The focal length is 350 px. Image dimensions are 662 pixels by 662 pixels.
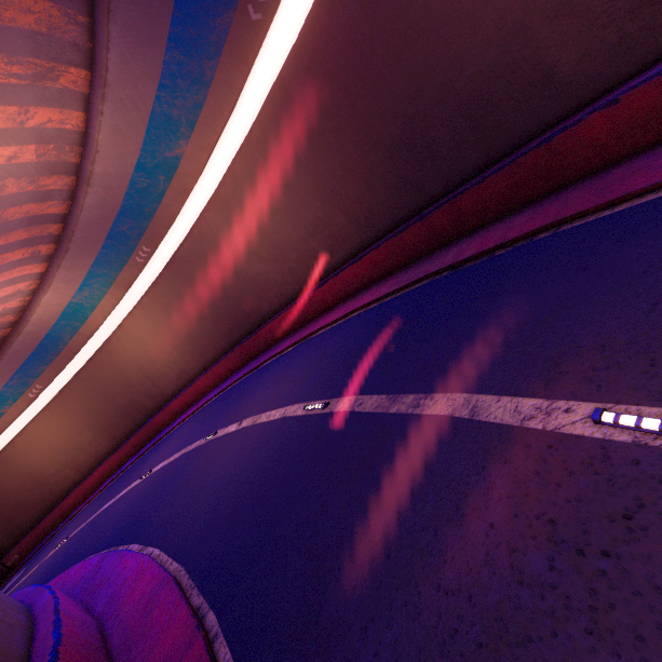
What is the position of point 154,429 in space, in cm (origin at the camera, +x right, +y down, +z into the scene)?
(-1388, 774, 2725)

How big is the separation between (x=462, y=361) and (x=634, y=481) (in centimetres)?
332

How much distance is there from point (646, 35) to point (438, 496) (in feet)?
29.2

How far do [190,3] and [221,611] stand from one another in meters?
14.5

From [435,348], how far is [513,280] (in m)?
2.13

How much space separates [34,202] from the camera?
46.4ft

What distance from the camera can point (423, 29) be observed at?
324 inches

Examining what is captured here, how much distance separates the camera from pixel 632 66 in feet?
21.9

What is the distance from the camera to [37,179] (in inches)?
520

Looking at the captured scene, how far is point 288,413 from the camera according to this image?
35.4ft

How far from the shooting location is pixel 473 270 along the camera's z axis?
29.3ft

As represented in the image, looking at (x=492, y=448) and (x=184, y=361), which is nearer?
(x=492, y=448)

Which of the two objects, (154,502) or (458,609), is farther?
(154,502)

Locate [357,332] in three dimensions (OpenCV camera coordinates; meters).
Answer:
(0.92, 0.03, 11.81)

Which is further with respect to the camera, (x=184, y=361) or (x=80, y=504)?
(x=80, y=504)

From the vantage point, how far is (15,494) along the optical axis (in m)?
28.9

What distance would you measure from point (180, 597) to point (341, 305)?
11499 millimetres

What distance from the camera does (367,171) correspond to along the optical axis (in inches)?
465

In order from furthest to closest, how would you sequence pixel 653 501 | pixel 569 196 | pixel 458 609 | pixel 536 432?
1. pixel 569 196
2. pixel 536 432
3. pixel 458 609
4. pixel 653 501

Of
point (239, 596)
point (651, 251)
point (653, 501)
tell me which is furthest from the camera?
point (239, 596)

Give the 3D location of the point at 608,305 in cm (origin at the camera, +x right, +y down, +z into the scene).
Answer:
(395, -37, 493)

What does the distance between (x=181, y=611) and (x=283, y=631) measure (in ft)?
10.2

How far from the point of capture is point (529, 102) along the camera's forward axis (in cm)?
809
